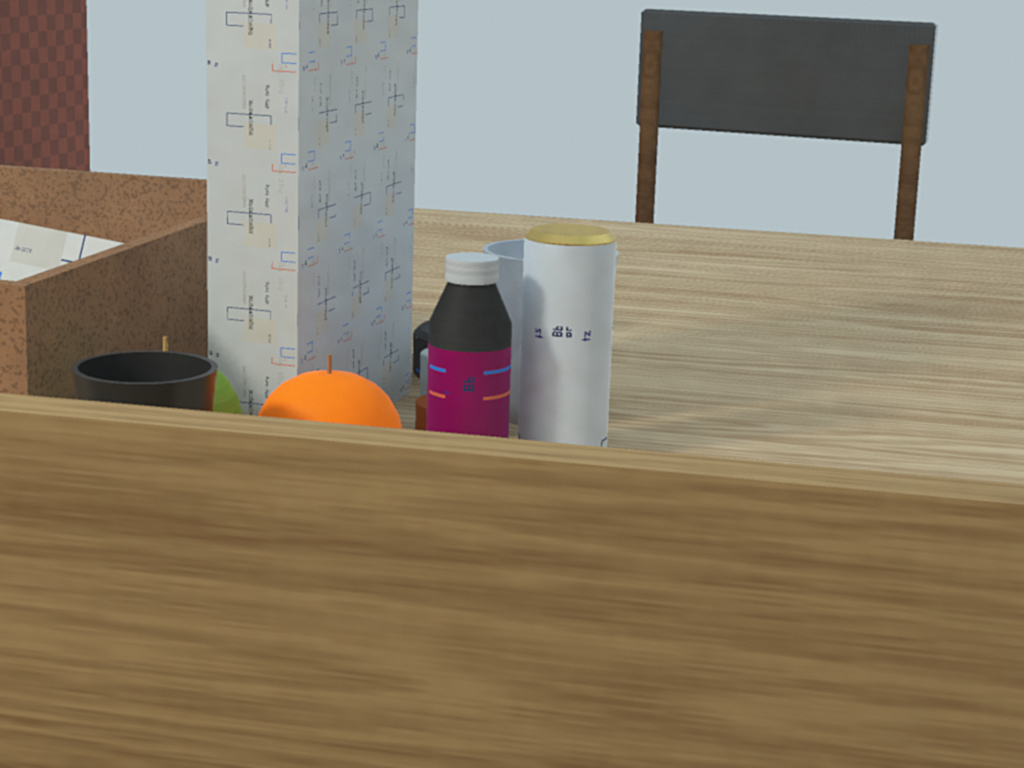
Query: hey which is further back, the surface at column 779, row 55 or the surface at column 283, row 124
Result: the surface at column 779, row 55
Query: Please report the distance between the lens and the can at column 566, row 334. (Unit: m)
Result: 1.071 m
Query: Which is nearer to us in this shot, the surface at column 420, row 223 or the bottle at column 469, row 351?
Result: the bottle at column 469, row 351
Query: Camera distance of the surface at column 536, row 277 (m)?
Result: 1.071 m
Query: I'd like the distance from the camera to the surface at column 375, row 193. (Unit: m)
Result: 1.145 m
